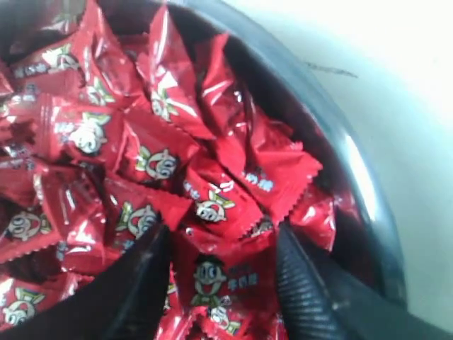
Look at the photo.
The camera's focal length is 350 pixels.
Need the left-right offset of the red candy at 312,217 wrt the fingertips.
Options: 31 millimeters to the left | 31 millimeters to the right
31 millimeters to the right
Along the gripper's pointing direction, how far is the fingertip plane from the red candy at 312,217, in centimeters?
0.5 centimeters
